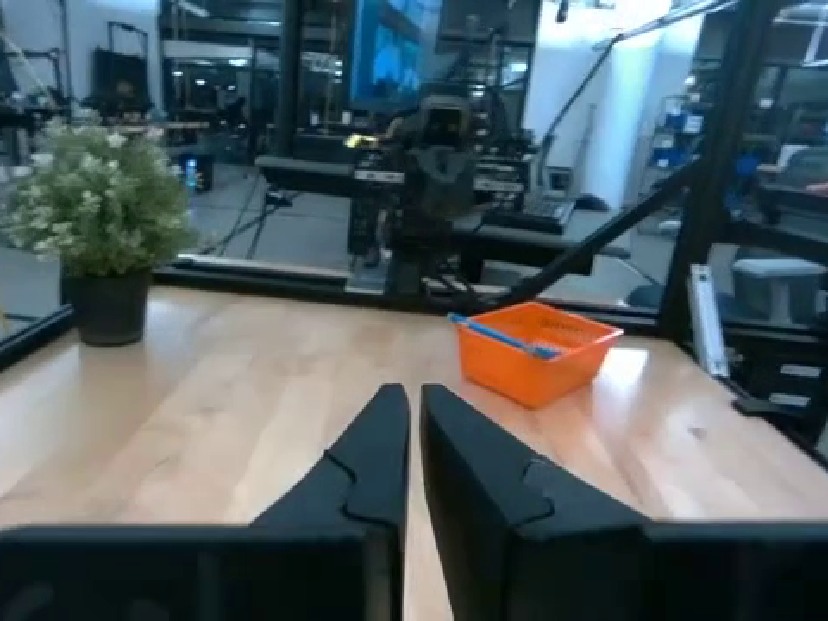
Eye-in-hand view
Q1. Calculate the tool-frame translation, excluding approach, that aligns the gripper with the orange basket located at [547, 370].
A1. right 154mm, down 166mm

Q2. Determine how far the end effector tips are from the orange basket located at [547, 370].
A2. approximately 432mm

